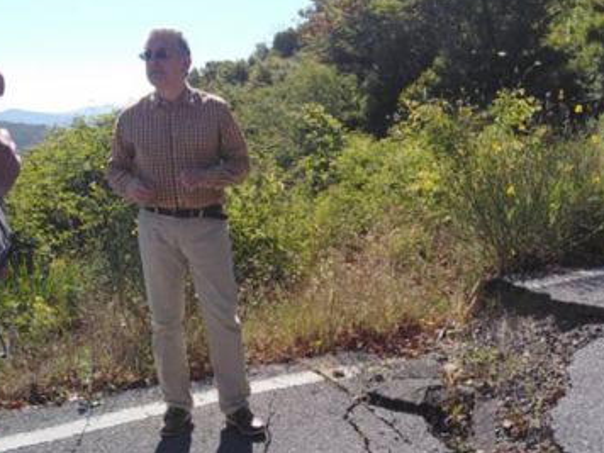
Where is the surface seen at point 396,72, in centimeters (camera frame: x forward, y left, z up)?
(3837, -448, 730)

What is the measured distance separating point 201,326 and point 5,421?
4.03 feet

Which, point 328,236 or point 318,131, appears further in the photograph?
point 318,131

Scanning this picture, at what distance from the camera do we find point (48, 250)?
23.6 ft

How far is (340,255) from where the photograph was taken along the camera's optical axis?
6.60 m

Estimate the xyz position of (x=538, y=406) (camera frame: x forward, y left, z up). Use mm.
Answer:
(3823, -1144, -870)

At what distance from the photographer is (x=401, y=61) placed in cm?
3857

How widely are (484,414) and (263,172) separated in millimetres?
3733

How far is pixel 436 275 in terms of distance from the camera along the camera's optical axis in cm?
565

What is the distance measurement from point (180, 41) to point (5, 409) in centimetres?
213

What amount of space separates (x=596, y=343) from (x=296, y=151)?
52.9 ft

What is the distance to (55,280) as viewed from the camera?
20.6ft

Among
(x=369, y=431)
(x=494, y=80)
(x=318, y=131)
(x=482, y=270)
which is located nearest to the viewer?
(x=369, y=431)

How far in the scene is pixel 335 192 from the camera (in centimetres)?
891

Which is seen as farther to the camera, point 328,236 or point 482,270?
point 328,236

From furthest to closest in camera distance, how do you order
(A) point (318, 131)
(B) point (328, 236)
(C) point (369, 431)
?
(A) point (318, 131) > (B) point (328, 236) > (C) point (369, 431)

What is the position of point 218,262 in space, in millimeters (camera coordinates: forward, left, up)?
(3788, 381, -165)

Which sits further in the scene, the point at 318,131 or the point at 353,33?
the point at 353,33

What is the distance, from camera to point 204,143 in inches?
147

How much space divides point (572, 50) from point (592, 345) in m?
30.6

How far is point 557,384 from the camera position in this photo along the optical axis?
13.0ft

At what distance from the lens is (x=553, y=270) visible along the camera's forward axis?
5.44 metres

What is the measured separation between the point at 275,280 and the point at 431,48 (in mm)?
33853
